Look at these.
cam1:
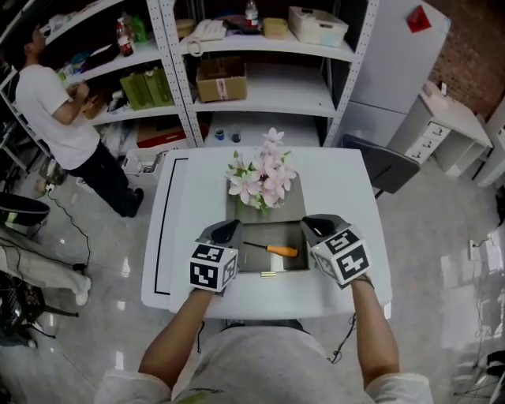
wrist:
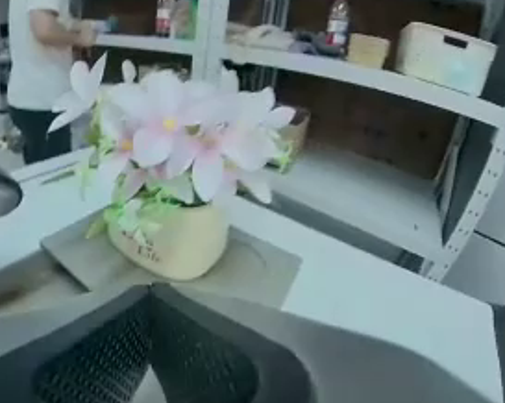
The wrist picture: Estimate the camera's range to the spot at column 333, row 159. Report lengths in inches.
52.1
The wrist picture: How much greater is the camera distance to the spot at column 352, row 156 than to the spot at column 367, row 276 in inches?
39.4
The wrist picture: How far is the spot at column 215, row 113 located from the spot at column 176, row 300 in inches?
4.9
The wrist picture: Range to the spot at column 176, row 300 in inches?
4.1
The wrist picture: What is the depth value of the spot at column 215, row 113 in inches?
7.2
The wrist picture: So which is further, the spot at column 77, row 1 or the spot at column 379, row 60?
spot at column 77, row 1
